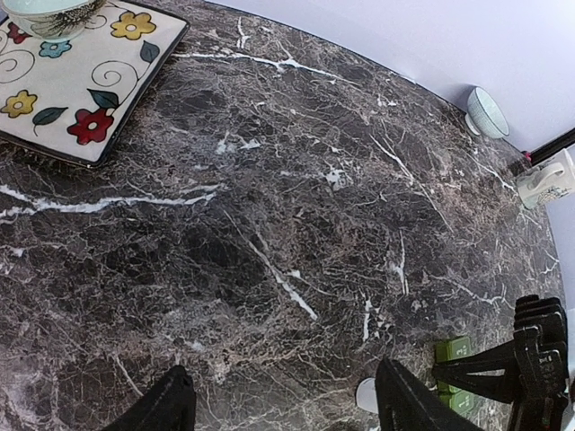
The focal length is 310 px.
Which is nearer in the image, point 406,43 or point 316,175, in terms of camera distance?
point 316,175

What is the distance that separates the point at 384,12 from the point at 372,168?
10.40 inches

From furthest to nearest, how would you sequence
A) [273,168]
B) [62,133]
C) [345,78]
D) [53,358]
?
[345,78] > [273,168] > [62,133] > [53,358]

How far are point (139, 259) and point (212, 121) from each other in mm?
142

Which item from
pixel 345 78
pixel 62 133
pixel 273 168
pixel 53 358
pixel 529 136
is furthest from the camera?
pixel 529 136

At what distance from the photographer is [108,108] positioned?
0.22 meters

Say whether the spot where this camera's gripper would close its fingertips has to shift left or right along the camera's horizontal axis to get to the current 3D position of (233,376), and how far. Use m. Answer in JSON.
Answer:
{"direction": "left", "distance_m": 0.036}

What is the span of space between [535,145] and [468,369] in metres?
0.82

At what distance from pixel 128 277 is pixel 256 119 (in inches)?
7.41

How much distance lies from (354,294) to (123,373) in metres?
0.20

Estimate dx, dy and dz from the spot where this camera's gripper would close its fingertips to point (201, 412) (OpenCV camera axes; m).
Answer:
(-0.058, 0.084, 0.091)

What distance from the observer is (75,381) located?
6.13 inches

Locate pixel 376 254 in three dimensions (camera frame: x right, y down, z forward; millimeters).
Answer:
(97, 38, 295)

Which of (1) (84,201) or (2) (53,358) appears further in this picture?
(1) (84,201)

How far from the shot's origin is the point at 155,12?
0.27m

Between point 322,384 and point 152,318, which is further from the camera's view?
point 322,384

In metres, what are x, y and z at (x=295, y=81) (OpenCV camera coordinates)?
(0.018, -0.160, 0.340)

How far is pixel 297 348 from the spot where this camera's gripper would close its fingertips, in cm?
14.6

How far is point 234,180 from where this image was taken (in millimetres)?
261

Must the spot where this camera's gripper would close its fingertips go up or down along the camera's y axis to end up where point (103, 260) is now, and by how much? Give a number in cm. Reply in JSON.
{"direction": "up", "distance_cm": 2.3}

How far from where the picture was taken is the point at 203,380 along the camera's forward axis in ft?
0.63

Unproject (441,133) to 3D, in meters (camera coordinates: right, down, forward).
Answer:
(0.264, -0.136, 0.444)

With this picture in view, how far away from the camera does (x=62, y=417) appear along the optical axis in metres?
0.14

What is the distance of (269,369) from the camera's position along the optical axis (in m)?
0.21

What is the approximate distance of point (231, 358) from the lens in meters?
0.21

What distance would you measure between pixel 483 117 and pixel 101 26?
0.59 meters

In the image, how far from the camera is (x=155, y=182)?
0.23 metres
